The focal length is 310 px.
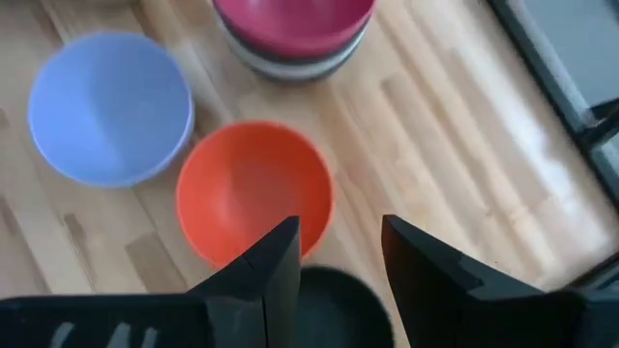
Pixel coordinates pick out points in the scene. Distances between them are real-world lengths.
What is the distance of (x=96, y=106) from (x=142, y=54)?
7.5cm

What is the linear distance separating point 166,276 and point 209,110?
0.197 metres

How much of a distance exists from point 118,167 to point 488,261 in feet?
1.407

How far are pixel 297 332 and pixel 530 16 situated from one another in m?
0.492

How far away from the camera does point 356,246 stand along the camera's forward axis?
0.364 meters

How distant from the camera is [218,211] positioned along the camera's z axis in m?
0.342

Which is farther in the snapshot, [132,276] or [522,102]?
[522,102]

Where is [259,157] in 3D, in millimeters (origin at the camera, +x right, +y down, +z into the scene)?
(-60, -20, 339)

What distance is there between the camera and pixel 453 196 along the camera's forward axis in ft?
1.236

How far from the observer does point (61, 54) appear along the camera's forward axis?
0.963ft

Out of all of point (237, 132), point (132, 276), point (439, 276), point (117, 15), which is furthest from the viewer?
point (117, 15)

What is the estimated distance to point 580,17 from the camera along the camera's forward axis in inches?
16.07

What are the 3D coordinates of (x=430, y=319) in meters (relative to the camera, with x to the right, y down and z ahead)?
(0.026, 0.033, 0.071)

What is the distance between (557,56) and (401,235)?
464 mm

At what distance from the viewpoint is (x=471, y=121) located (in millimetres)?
388

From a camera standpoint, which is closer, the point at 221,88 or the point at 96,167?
the point at 96,167

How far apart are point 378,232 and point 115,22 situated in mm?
408

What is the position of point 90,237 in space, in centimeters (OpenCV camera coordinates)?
(-25.3, 7.0, 34.9)

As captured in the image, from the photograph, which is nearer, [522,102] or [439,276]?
[439,276]

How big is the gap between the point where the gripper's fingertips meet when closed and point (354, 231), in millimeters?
263

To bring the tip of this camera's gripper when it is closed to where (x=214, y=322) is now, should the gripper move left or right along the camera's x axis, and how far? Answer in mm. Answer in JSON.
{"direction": "left", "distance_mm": 22}

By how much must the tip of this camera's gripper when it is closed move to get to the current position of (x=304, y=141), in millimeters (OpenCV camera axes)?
(-21, -52, 195)

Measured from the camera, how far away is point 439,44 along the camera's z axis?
0.398 meters

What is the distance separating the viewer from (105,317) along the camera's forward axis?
0.035m

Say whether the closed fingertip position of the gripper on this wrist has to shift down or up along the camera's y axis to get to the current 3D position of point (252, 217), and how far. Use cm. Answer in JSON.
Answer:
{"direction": "down", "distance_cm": 2.9}

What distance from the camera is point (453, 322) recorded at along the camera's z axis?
61mm

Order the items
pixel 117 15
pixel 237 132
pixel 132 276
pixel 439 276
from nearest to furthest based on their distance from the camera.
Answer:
pixel 439 276, pixel 237 132, pixel 132 276, pixel 117 15
